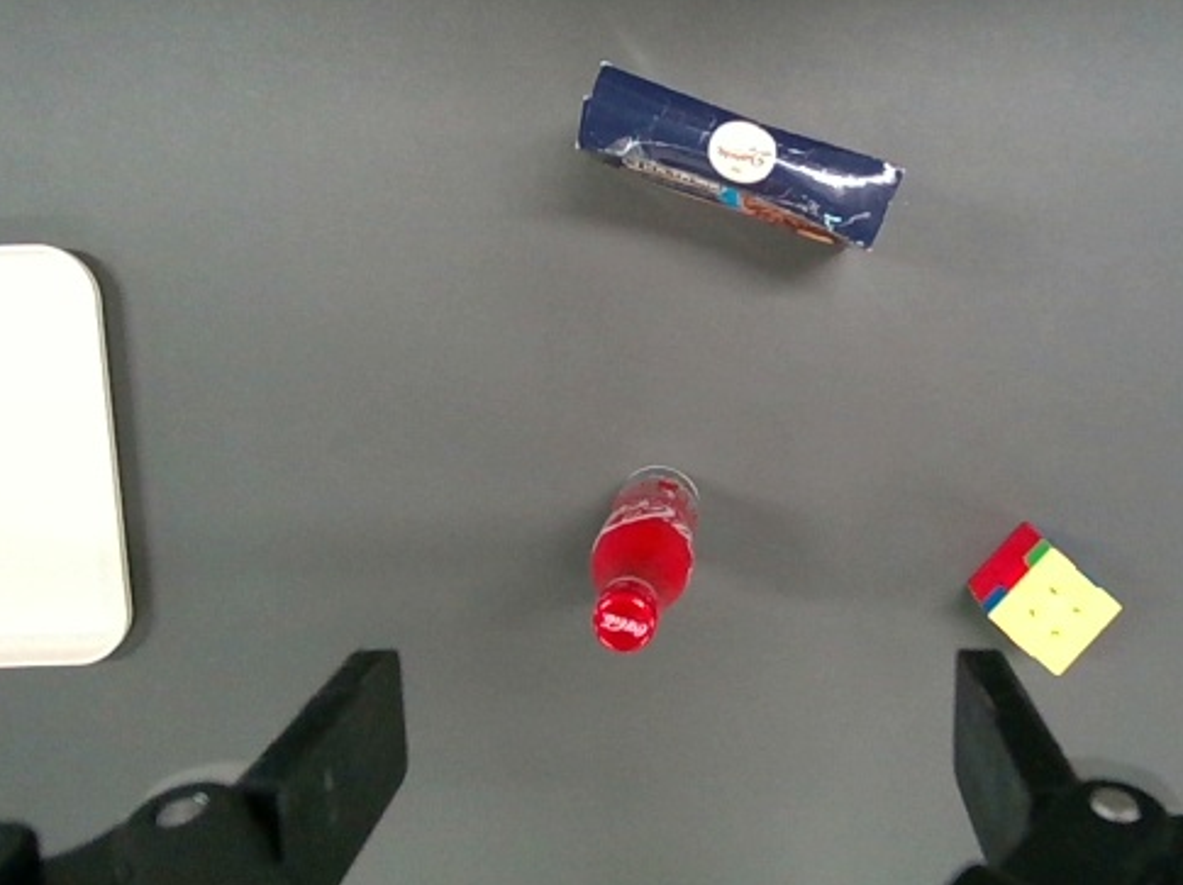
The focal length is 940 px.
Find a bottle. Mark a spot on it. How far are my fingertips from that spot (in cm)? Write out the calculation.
Where the fingertips would meet: pixel (669, 667), depth ≈ 15.5 cm
Bottle: pixel (645, 549), depth ≈ 46.2 cm
Forward = object depth − fingertip depth = 46.2 − 15.5 = 30.7 cm
Right of the fingertips ≈ -3.1 cm
Down from the fingertips ≈ 4.7 cm
Straight-line distance = √(forward² + right² + down²) = √(30.7² + (-3.1)² + 4.7²) = 31.2 cm
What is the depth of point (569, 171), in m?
0.575
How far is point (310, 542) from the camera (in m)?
0.597
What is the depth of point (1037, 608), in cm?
54.5
